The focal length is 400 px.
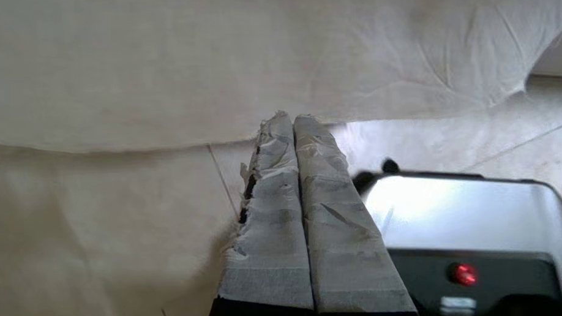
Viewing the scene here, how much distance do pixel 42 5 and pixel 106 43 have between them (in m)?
0.054

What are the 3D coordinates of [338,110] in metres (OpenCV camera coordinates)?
(0.063, -0.052, 0.433)

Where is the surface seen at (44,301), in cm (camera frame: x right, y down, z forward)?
(-41.5, 25.3, 67.3)

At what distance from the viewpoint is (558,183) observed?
85.5 cm

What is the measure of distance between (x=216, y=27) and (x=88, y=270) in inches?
21.74

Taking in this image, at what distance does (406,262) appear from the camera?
0.516m

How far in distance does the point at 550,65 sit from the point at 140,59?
27.40 inches

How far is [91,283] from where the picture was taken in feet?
2.246

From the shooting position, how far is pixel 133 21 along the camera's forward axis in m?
0.314

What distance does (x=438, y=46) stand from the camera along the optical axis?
382 millimetres

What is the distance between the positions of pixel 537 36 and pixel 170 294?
658 millimetres

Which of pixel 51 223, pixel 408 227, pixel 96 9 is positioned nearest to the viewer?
pixel 96 9

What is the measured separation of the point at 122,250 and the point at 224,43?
498mm

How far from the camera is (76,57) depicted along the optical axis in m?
0.338

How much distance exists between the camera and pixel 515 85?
1.487 ft

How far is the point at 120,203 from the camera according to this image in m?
0.691

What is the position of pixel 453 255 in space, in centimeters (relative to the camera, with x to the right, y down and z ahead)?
(22.3, 12.6, 52.2)

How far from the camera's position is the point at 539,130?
84.4 centimetres

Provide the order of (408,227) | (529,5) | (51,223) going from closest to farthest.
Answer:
1. (529,5)
2. (408,227)
3. (51,223)

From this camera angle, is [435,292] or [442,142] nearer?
[435,292]

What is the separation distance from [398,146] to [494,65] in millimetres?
360

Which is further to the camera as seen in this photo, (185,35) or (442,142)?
(442,142)
